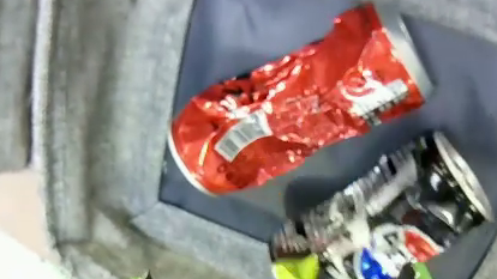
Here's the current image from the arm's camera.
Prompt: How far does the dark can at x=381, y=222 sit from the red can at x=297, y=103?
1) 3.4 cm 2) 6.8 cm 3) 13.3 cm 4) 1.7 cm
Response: 2)

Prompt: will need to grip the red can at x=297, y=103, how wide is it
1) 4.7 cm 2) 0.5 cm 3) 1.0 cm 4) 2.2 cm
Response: 1)

